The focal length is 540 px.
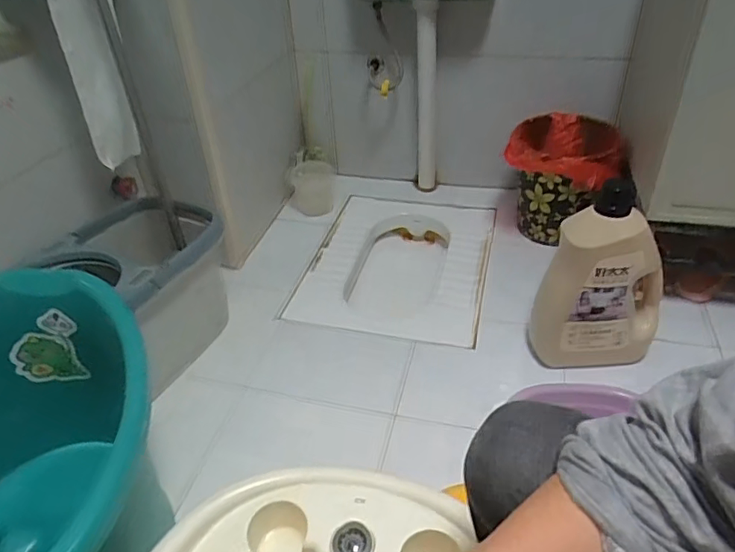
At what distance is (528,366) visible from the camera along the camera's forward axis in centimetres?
108.5

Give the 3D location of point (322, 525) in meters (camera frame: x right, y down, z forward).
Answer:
(-0.052, 0.285, 0.619)

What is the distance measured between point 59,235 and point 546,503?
1.133 meters

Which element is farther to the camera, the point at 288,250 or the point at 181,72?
the point at 288,250

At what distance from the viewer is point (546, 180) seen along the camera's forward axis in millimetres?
1221

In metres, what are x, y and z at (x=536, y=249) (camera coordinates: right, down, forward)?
(0.422, -0.066, 1.353)

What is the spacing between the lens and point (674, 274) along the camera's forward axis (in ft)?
3.670

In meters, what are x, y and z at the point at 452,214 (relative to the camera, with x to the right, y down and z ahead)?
(0.236, -0.171, 1.506)

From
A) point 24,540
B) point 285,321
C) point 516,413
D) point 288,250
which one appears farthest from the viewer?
point 288,250

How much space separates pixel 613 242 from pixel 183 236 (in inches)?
32.20

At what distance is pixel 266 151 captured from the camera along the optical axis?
1435 mm

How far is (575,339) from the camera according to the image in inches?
39.30

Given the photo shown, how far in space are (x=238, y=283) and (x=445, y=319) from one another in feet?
1.556

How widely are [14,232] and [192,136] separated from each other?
0.405m

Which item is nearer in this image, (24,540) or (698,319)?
(24,540)

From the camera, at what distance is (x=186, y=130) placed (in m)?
1.148

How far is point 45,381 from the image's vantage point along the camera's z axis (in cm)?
79.5

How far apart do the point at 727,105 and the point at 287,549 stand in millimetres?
983

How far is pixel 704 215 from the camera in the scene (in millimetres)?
1001

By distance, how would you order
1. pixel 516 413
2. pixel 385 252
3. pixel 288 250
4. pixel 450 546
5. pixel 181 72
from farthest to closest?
pixel 385 252, pixel 288 250, pixel 181 72, pixel 450 546, pixel 516 413

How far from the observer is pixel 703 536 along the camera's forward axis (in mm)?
289

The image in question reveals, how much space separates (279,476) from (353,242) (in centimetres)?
93.5

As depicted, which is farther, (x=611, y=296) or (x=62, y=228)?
(x=62, y=228)
